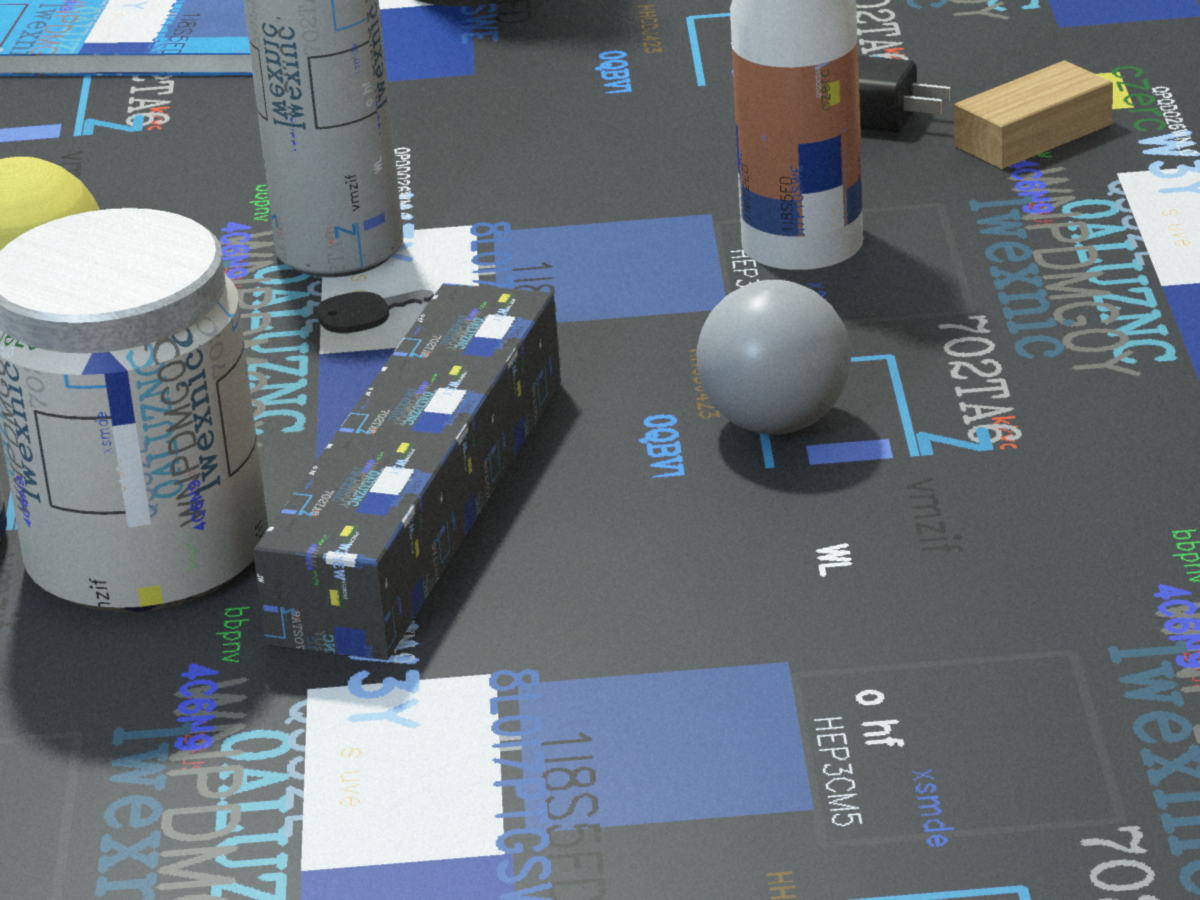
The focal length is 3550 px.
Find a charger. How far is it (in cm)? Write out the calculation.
Pixel: (894, 93)
Endpoints: (899, 130), (906, 60)
Size in the image = √((906 − 899)² + (130 − 60)²) = 70 px
Physical size ≈ 3.2 cm
Distance = focal length × physical size / size in the image = 3550 × 3.2 / 70 = 162.3 cm
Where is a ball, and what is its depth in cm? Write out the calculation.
Pixel: (773, 357)
Endpoints: (719, 411), (828, 303)
Size in the image = √((828 − 719)² + (411 − 303)²) = 153 px
Physical size ≈ 5.6 cm
Distance = focal length × physical size / size in the image = 3550 × 5.6 / 153 = 129.9 cm
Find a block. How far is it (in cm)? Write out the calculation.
Pixel: (1033, 114)
Endpoints: (955, 145), (1112, 83)
Size in the image = √((1112 − 955)² + (145 − 83)²) = 169 px
Physical size ≈ 7.2 cm
Distance = focal length × physical size / size in the image = 3550 × 7.2 / 169 = 151.2 cm
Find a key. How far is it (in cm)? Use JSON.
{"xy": [363, 309], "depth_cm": 141.3}
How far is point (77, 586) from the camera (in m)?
1.232
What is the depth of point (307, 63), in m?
1.392
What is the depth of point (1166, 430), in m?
1.300
